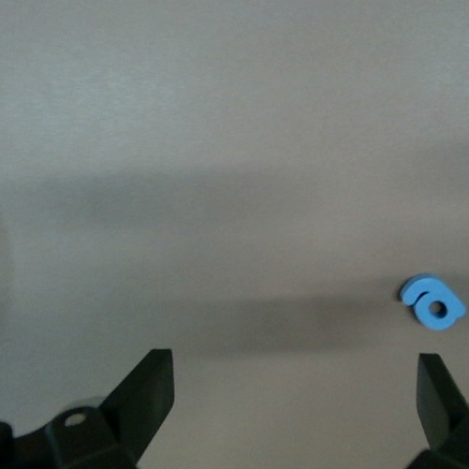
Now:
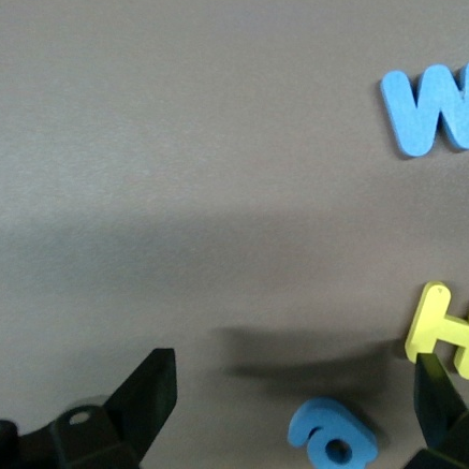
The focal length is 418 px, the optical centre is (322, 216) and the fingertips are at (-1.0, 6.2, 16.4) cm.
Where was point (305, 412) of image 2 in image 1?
[416, 281]
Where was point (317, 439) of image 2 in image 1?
[423, 300]
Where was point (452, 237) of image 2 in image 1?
out of view
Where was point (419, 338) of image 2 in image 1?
out of view
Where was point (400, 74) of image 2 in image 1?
out of view
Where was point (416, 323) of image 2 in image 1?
out of view
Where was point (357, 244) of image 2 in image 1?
[464, 163]
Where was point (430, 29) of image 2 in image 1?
out of view
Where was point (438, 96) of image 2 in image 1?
out of view
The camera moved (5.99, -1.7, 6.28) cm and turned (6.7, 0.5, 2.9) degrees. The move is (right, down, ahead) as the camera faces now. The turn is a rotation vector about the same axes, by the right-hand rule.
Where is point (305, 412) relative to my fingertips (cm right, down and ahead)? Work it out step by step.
Same point in image 1: (416, 281)
Lens distortion: small
Without the rotation = (416, 281) rotated by (-6.7, -0.5, -2.9) degrees = (419, 327)
Parallax in x = 419 − 305 = 114 px
Pixels from centre = 419 − 322 = 97 px
Depth = (focal length × move right − pixels from centre × move ahead) ÷ parallax = (418 × 5.99 − 97 × 6.28) ÷ 114 = (2503.82 − 609.16) ÷ 114 = 1894.66 ÷ 114 = 16.6 cm
Right of the camera = (x − centre x) × depth ÷ focal length = (305 − 322) × 16.6 ÷ 418 = -0.7 cm
Down from the camera = (y − centre y) × depth ÷ focal length = (412 − 216) × 16.6 ÷ 418 = 7.8 cm
From the fingertips = (right, down, depth) − fingertips = (-0.7, 7.8, 16.6) − (-1.0, 6.2, 16.4) = (0.3, 1.6, 0.2) cm
Would the fingertips close on that exact spot? maybe
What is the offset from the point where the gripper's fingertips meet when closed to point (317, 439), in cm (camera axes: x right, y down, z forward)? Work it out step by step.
Same point in image 1: (423, 300)
Lens distortion: small
Without the rotation = (423, 300) rotated by (-6.7, -0.5, -2.9) degrees = (428, 347)
Parallax in x = 428 − 317 = 111 px
Pixels from centre = 428 − 322 = 106 px
Depth = (focal length × move right − pixels from centre × move ahead) ÷ parallax = (418 × 5.99 − 106 × 6.28) ÷ 111 = (2503.82 − 665.68) ÷ 111 = 1838.14 ÷ 111 = 16.6 cm
Right of the camera = (x − centre x) × depth ÷ focal length = (317 − 322) × 16.6 ÷ 418 = -0.2 cm
Down from the camera = (y − centre y) × depth ÷ focal length = (439 − 216) × 16.6 ÷ 418 = 8.9 cm
From the fingertips = (right, down, depth) − fingertips = (-0.2, 8.9, 16.6) − (-1.0, 6.2, 16.4) = (0.8, 2.7, 0.2) cm
Would the fingertips close on that exact spot? no
